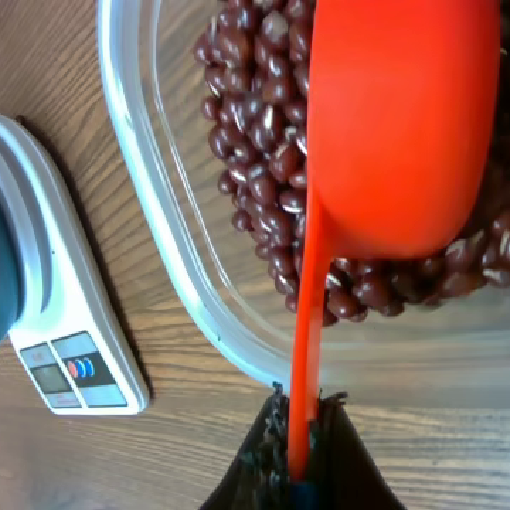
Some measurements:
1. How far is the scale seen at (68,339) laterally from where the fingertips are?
Around 164 mm left.
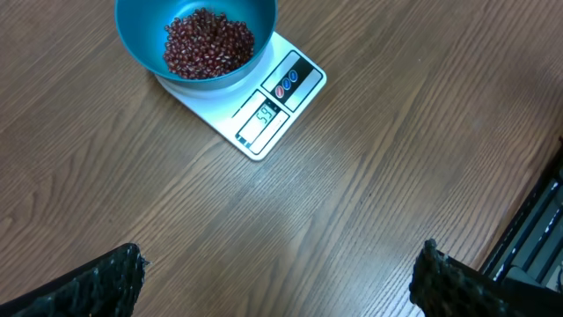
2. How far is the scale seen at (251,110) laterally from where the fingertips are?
Around 40 mm left.
